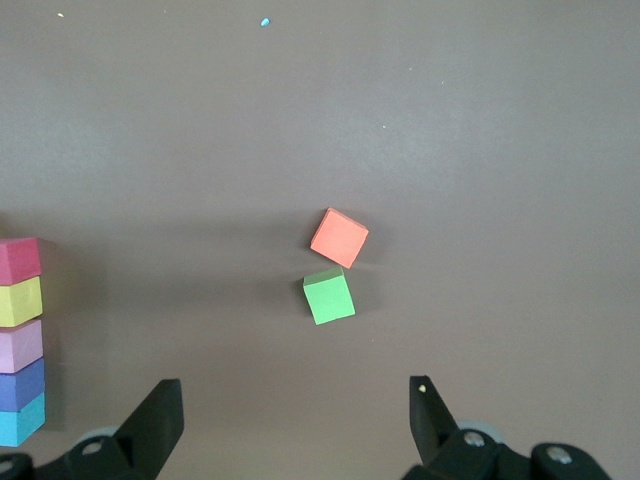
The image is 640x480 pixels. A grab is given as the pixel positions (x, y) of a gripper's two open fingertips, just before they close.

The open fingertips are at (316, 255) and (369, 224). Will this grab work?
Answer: Yes

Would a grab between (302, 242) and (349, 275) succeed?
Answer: No

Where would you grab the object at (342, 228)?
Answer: [[313, 222], [364, 249]]

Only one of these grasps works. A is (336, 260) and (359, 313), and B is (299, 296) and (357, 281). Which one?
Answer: B

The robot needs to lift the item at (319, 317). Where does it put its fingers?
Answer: [[304, 300], [355, 285]]

